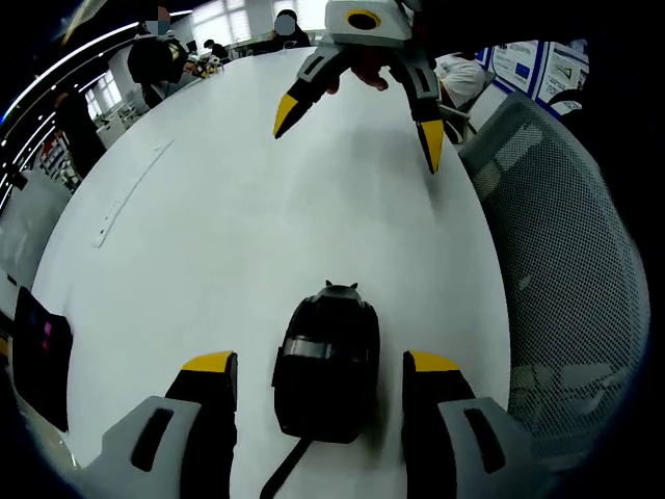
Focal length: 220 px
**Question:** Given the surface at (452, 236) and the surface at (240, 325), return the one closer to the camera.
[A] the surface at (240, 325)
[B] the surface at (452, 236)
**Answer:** A

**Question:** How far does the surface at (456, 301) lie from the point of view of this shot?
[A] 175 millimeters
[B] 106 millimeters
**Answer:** A

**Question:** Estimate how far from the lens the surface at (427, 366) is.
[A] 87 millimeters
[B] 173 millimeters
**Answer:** A

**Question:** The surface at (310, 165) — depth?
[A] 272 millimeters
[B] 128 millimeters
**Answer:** A

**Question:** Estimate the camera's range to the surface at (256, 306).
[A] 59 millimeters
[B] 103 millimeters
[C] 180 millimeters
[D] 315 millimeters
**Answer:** C

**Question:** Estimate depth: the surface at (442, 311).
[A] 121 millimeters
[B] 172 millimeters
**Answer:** B

